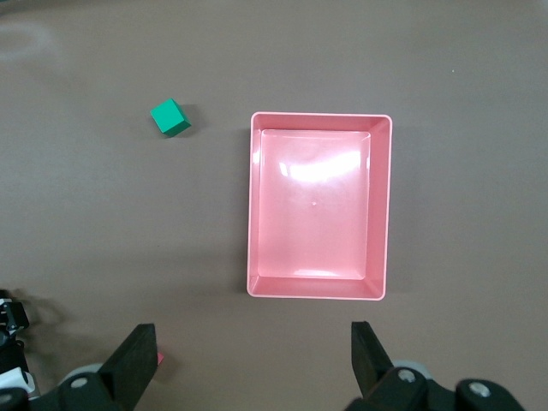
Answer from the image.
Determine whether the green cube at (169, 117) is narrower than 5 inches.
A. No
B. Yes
B
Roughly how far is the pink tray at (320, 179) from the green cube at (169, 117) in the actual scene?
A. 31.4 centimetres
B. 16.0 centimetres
A
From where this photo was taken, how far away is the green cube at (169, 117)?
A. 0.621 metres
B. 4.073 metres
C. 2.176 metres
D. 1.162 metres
A
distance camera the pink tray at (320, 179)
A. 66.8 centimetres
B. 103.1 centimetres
A
